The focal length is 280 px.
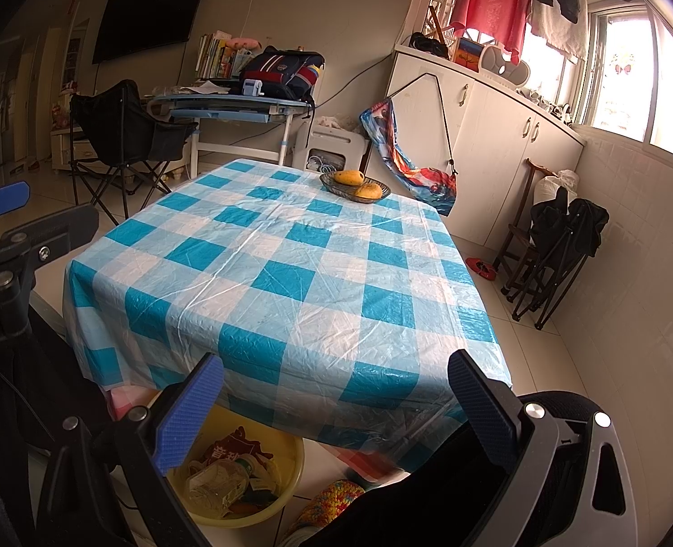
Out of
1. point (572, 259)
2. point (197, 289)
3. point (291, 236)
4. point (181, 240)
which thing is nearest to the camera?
point (197, 289)

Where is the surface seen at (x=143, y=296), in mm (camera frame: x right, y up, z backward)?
(-176, -20, -208)

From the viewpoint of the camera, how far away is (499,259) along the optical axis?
1.424 m

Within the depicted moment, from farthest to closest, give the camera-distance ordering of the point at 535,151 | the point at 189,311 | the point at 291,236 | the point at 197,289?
1. the point at 535,151
2. the point at 291,236
3. the point at 197,289
4. the point at 189,311

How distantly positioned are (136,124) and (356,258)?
1.042m

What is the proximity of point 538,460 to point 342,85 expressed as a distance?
1.695 metres

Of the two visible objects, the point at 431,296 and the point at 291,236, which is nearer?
the point at 431,296

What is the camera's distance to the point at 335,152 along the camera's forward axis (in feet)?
4.344

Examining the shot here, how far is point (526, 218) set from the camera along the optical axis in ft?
4.199

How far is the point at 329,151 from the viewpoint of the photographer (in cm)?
132.5

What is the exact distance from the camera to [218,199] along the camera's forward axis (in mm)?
412

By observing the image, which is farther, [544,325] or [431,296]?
[544,325]

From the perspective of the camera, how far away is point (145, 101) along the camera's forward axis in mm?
1108

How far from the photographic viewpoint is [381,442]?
26.8cm

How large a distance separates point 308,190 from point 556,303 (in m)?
1.228

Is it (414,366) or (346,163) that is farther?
(346,163)

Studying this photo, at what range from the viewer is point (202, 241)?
0.996 feet

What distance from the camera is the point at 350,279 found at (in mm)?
307

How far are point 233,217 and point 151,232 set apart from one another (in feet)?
0.398

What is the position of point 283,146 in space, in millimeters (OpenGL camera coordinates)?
(-278, 674, -1343)

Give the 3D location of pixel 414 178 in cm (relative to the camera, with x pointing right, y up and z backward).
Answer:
(38.7, 46.8, -127.7)

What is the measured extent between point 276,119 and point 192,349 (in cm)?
125.4

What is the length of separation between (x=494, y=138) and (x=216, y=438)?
163.1cm
